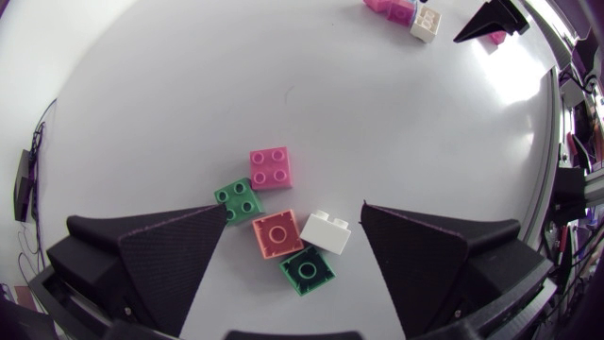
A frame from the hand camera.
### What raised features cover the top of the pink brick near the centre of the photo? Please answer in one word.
Studs

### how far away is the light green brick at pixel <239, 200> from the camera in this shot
6.4 inches

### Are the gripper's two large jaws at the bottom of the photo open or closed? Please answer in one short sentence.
The two large jaws are open.

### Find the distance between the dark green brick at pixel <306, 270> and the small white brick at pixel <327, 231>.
1.5 inches

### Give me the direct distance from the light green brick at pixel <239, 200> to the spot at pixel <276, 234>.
1.6 inches

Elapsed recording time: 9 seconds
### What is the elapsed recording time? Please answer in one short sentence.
The elapsed recording time is 9 seconds.

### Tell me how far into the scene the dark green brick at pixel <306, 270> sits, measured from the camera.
5.7 inches

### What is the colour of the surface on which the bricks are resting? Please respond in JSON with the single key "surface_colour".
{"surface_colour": "white"}

